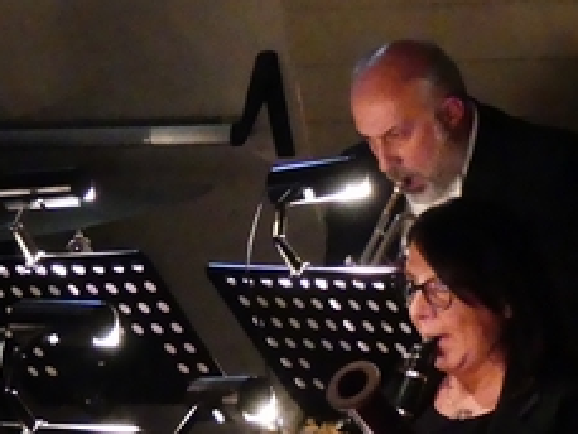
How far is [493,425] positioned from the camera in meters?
7.51

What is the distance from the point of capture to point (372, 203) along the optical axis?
10.5 m

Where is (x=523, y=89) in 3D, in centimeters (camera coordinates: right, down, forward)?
(56, -30, 1151)

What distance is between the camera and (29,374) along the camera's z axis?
1000 centimetres

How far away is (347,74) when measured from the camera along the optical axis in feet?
38.9

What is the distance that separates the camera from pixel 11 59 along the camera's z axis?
13358 millimetres

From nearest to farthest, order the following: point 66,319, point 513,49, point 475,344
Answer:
point 475,344 < point 66,319 < point 513,49

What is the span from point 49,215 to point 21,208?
2.04 m

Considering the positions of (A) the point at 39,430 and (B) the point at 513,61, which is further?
(B) the point at 513,61

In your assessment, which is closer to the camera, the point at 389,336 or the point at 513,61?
the point at 389,336

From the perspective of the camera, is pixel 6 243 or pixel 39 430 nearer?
pixel 39 430

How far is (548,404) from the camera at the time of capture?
739 cm

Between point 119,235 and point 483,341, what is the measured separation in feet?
18.3

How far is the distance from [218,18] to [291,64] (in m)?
0.51

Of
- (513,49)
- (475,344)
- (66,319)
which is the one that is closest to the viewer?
(475,344)

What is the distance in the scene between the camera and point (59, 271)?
9.17 m

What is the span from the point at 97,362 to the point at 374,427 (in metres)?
3.79

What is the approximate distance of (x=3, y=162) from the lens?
13.4 meters

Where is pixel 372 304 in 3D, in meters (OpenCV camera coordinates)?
(0.15, 0.15, 8.41)

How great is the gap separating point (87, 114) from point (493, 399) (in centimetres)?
564

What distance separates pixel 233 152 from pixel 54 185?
2541 mm

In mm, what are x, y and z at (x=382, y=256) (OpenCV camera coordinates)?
(192, 81, 9940)

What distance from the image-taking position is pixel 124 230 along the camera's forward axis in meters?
13.1
